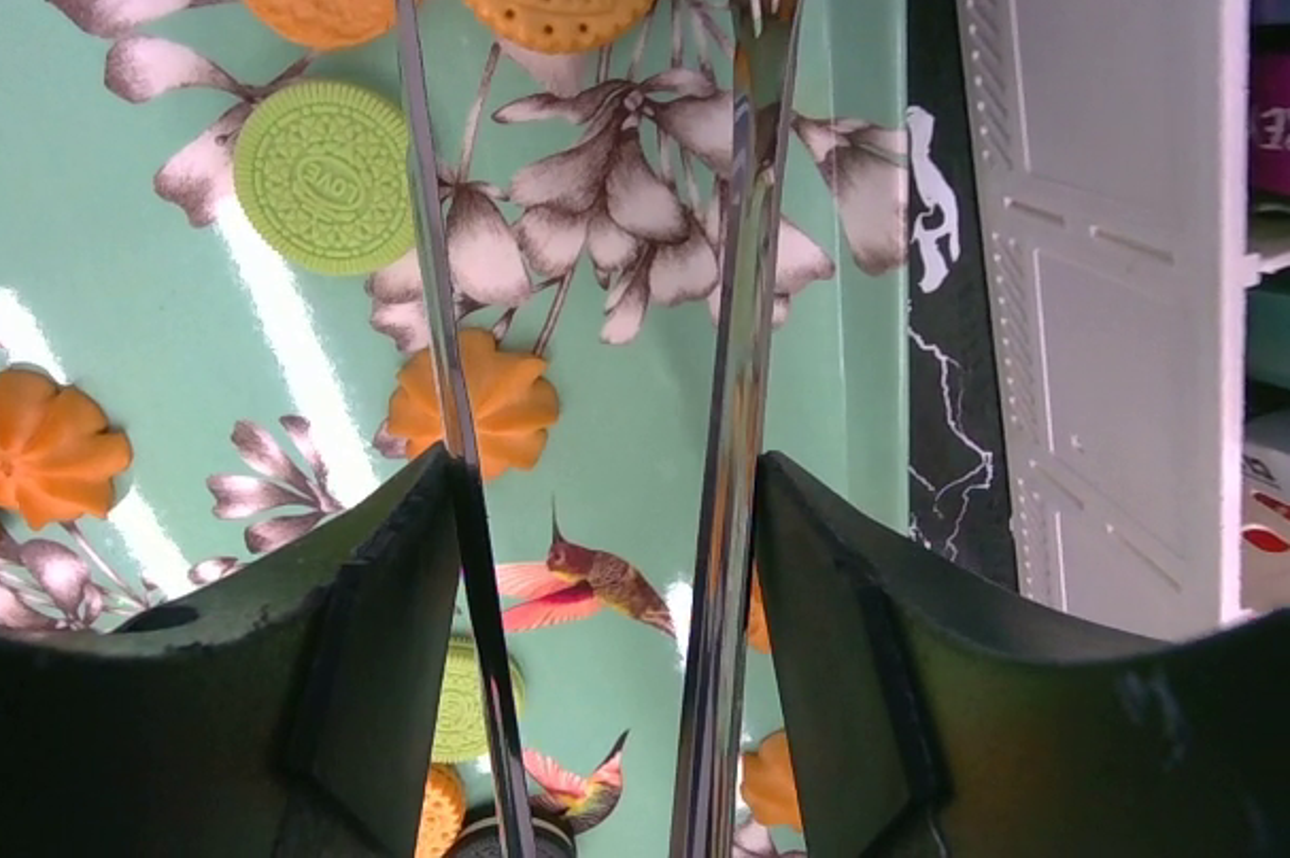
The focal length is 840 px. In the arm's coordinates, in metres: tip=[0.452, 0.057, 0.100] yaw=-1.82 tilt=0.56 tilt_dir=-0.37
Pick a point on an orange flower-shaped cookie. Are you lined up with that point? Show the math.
Orange flower-shaped cookie: pixel (41, 453)
Spot straight below the gripper: (591, 348)
Gap right in the picture ~ -0.136 m
Gap up in the picture ~ -0.020 m
Picture right, in the arm's axes = (cos(yaw), sin(yaw)) = (cos(-1.82), sin(-1.82)) = (-0.247, -0.969)
Picture up, in the arm's axes = (-sin(yaw), cos(yaw)) = (0.969, -0.247)
Move = gap right * picture right + gap up * picture up = -0.136 * (-0.247, -0.969) + (-0.020) * (0.969, -0.247) = (0.014, 0.137) m
Target = tip + move = (0.452, 0.057) + (0.014, 0.137) = (0.466, 0.194) m
Length of the move = sqrt(0.014**2 + 0.137**2) = 0.138 m
Lined up (within 0.02 m)? 0.138 >= 0.02, so no
